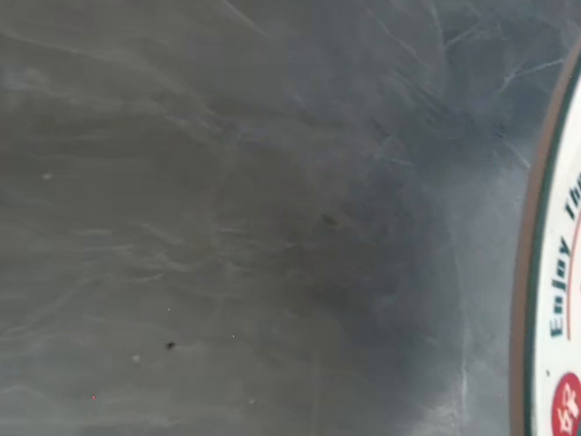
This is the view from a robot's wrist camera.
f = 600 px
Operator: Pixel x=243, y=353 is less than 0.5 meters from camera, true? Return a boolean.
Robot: True
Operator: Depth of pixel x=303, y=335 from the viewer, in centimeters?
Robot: Roughly 22.5 centimeters.
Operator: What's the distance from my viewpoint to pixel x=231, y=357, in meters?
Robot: Roughly 0.207 meters.
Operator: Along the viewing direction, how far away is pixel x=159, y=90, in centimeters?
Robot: Roughly 20.2 centimeters.
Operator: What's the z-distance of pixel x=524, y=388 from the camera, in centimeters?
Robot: Roughly 11.0 centimeters.
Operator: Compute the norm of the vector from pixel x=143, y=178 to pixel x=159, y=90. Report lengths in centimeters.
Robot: Roughly 2.7 centimeters.
